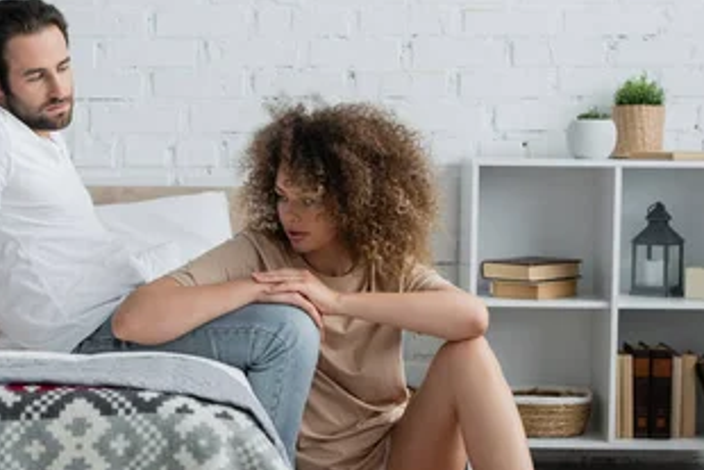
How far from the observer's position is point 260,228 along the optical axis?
9.12ft

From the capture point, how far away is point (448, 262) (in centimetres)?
432

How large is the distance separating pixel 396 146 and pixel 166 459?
0.77m

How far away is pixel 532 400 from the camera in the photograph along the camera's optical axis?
405 centimetres

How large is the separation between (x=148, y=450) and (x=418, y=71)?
228 centimetres

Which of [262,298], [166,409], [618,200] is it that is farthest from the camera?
[618,200]

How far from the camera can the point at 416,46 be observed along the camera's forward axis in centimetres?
429

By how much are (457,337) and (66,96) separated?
792mm

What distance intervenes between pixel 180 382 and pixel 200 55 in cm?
211

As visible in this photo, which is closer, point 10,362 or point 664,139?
point 10,362

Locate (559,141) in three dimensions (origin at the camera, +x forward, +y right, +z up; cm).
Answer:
(432, 54, 24)

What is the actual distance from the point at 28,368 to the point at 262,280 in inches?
19.4

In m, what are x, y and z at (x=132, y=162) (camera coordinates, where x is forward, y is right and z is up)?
(4.25, -0.57, 0.19)

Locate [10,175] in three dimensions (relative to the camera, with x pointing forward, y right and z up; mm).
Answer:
(2685, -566, 98)

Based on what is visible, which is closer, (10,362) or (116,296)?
(10,362)

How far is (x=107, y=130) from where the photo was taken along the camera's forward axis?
4.24 m

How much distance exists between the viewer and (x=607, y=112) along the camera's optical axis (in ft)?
14.1

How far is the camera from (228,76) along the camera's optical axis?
4257mm

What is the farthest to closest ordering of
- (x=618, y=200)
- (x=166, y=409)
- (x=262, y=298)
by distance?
(x=618, y=200)
(x=262, y=298)
(x=166, y=409)

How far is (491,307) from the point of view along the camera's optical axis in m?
4.23

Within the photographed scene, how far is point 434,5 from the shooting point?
14.1 feet

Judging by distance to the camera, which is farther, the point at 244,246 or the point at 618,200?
the point at 618,200

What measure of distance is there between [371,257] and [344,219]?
0.08 meters
